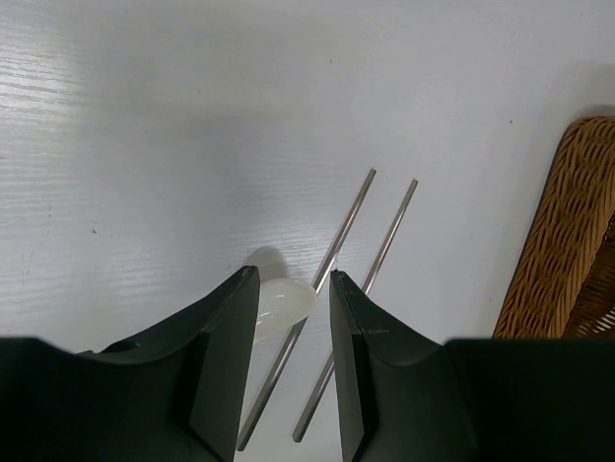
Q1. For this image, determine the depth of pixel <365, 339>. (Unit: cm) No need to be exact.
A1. 8

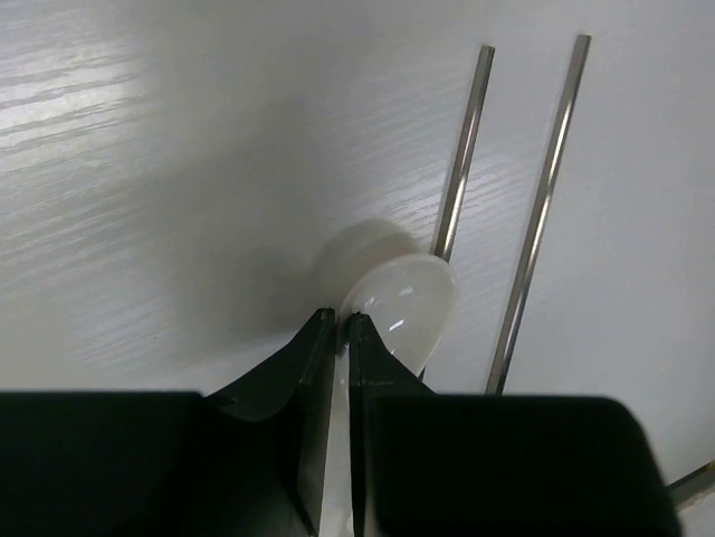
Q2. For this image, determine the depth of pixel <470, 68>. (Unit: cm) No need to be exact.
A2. 13

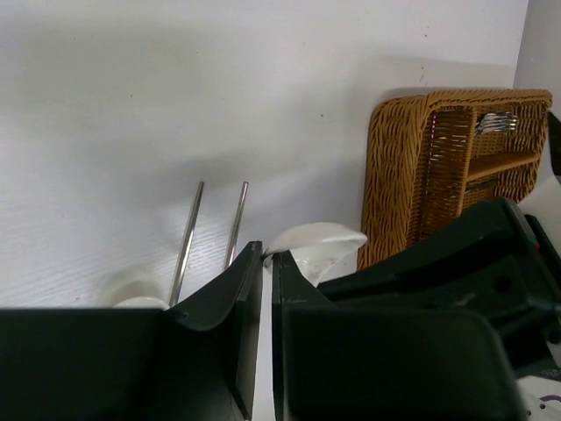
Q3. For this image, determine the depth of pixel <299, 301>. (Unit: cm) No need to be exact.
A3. 8

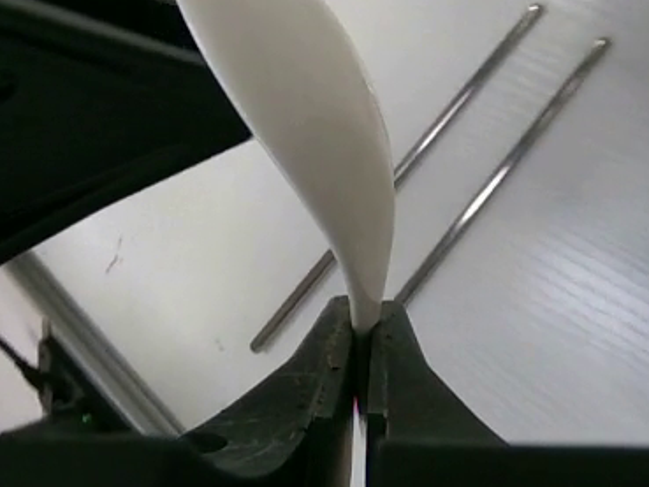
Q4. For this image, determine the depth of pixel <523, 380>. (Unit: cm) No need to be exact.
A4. 26

